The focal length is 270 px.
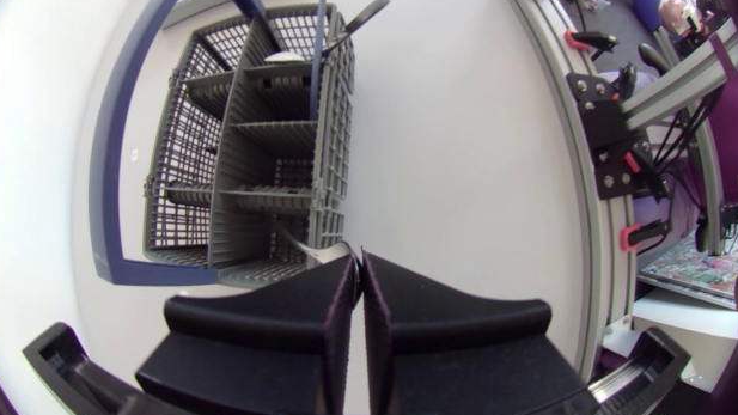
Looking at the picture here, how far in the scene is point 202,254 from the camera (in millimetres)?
208

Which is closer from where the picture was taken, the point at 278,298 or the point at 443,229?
the point at 278,298

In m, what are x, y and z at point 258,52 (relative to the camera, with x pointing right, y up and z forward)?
(-0.095, 0.134, 0.193)

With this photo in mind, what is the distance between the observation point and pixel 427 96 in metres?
0.28

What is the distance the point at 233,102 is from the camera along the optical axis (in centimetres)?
17.4

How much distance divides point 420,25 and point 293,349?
37.4 centimetres

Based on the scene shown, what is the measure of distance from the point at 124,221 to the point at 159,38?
0.35 m

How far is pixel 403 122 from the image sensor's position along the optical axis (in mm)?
283

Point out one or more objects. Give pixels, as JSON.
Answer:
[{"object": "thin pale strip", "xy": [329, 251]}]

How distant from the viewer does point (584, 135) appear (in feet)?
0.77

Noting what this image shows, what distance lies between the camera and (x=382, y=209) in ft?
0.91

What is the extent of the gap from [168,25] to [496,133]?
584 millimetres

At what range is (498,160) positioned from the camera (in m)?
0.28

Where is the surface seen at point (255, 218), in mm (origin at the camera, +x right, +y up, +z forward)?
(-102, -11, 230)

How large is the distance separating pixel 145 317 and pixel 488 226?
48.0cm

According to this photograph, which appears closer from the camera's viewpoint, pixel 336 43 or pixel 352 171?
pixel 336 43

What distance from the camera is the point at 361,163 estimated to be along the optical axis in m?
0.28

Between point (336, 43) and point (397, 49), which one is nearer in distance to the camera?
point (336, 43)
